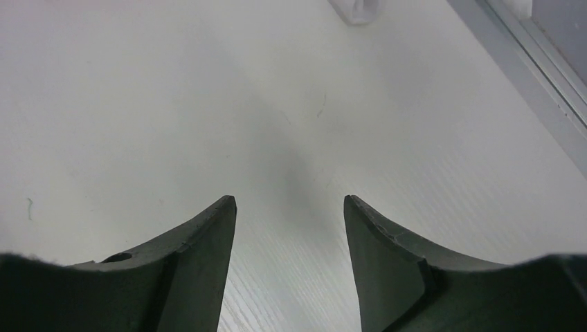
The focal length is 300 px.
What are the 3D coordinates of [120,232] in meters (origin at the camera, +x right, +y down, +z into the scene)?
(-0.131, 0.050, 0.227)

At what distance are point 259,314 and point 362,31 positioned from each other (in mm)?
228

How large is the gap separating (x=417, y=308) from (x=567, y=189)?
0.758 ft

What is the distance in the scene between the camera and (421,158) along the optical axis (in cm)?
22.2

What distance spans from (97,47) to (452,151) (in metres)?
0.287

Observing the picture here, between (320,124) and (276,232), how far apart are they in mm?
88

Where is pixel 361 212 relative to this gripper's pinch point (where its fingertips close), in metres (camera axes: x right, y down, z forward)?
(0.029, 0.001, -0.033)

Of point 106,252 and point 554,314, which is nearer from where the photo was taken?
point 554,314

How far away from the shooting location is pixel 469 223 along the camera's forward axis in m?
0.217

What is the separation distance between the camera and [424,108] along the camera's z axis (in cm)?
22.5

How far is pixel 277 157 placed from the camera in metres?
0.227

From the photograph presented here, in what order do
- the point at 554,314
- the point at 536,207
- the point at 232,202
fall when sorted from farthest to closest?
the point at 536,207, the point at 232,202, the point at 554,314

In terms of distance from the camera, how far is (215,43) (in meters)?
0.235

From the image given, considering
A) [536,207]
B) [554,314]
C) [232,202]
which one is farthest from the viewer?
[536,207]

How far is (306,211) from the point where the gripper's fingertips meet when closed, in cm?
7.6

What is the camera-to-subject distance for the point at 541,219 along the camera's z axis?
21.5 cm

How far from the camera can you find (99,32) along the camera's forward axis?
237 mm

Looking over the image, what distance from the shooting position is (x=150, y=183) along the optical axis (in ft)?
0.752

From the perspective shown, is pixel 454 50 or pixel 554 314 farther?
pixel 454 50

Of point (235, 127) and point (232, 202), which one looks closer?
point (232, 202)

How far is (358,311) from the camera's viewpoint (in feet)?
0.705

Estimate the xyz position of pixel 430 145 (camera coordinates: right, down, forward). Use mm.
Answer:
(103, -16, 223)

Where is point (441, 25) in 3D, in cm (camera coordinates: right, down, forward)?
(11.6, -10.9, 23.0)

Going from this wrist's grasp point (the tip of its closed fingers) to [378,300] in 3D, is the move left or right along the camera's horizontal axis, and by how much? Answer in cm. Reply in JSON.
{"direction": "right", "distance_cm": 2.9}

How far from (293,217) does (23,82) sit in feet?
0.782

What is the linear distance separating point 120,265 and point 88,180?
20.7 centimetres

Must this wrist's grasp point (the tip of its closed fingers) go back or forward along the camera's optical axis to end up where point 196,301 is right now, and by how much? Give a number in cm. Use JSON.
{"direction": "back", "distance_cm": 5.9}
